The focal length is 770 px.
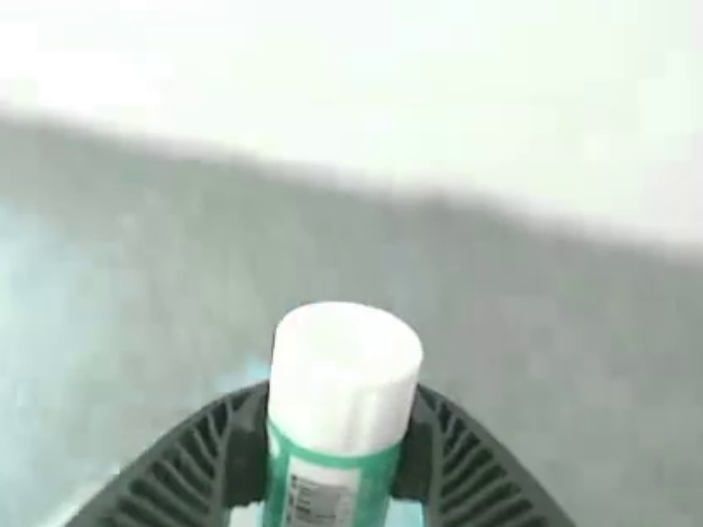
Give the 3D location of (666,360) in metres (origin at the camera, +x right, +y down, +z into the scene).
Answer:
(0.162, 0.050, 0.390)

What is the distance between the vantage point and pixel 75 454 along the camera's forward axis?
0.40 m

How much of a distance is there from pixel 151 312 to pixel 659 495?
293 millimetres

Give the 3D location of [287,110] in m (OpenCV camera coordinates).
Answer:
(-0.046, -0.110, 0.556)

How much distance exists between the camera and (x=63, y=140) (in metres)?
0.60

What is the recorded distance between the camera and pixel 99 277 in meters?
0.49

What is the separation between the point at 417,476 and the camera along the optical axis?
118 millimetres

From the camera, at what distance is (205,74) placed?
565mm

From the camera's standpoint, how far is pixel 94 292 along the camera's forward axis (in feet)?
1.57

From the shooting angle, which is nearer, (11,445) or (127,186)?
(11,445)

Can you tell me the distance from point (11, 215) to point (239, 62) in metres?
0.19

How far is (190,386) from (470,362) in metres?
0.15

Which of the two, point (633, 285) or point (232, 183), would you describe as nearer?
point (633, 285)

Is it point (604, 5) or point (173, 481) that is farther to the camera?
point (604, 5)

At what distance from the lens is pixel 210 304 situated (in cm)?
46.0

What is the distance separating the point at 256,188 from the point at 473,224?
0.15m

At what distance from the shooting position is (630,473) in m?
0.35

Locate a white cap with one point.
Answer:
[345, 359]
